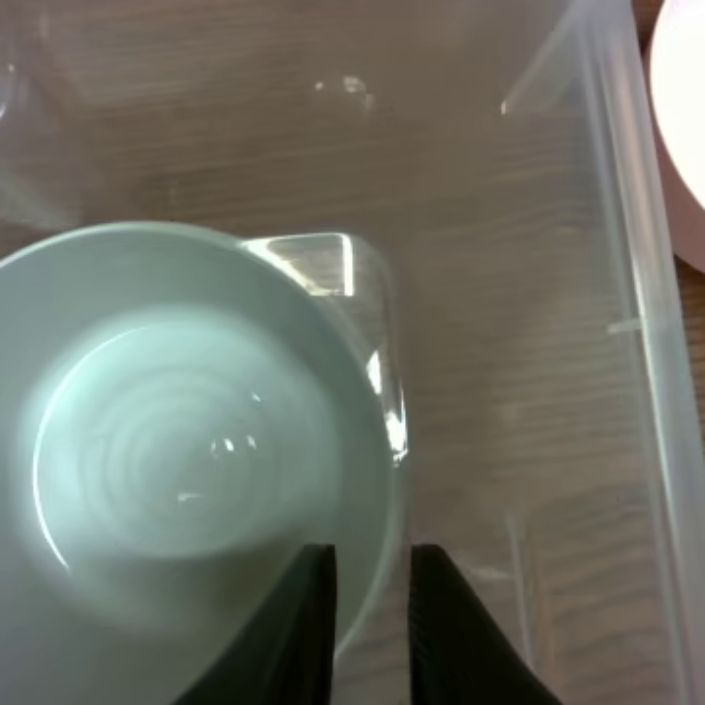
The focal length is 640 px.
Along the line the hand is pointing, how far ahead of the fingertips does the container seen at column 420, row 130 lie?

The fingertips would come level with the container seen at column 420, row 130 after a forward move of 16.4 centimetres.

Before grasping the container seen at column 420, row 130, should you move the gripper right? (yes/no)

Yes.

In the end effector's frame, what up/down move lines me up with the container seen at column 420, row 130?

The gripper's vertical error to the container seen at column 420, row 130, expressed in its own frame, is 4.9 centimetres up.

